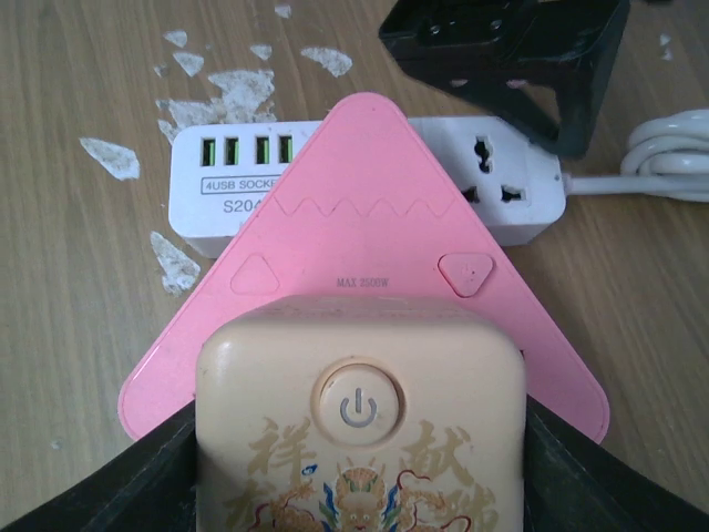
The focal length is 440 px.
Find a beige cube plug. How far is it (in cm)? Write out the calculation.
Position in the image: (352, 412)
Edge pixels: (196, 413), (524, 413)
Apparent size = 524 - 196 = 328 px
Real size ≈ 5.6 cm
Depth = focal length * real size / apparent size = 440 * 5.6 / 328 = 7.5 cm
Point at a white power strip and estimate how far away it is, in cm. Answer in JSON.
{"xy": [227, 165], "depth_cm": 17.9}
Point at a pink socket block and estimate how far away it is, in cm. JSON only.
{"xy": [366, 216], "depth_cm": 13.0}
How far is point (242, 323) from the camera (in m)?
0.076
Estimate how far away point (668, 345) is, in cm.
19.0
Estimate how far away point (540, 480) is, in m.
0.076
